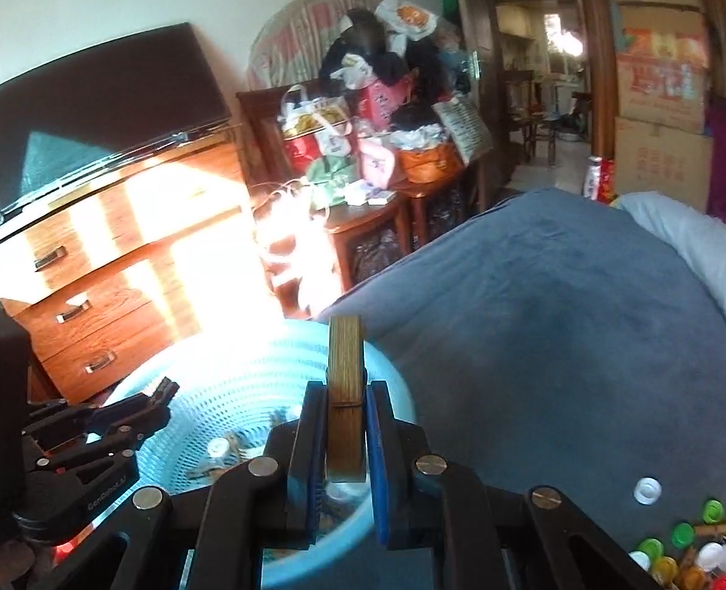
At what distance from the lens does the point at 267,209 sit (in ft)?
4.43

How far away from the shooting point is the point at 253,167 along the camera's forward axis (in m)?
1.46

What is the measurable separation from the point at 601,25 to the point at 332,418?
2.12 meters

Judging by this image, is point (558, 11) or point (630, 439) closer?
point (630, 439)

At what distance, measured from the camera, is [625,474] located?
34.2 cm

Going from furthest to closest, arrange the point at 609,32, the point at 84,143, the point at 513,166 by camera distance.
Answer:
the point at 513,166 → the point at 609,32 → the point at 84,143

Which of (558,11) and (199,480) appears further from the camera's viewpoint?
(558,11)

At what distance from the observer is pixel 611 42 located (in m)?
1.21

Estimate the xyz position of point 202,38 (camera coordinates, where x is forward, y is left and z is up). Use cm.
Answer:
(117.8, 63.9, 104.7)

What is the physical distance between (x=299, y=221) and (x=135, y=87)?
0.81 m

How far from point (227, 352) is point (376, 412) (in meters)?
0.43

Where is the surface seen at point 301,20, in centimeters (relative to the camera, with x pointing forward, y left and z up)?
(142.8, 27.2, 129.8)

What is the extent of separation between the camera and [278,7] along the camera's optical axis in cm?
134.0

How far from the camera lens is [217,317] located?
1.22 m

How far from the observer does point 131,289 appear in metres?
0.97

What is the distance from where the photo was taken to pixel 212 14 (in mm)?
1163

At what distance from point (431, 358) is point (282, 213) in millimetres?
958

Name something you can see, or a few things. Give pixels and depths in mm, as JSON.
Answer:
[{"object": "lighter wooden clothespin", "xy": [345, 401], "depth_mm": 114}, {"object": "dark screen", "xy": [101, 107], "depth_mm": 925}]
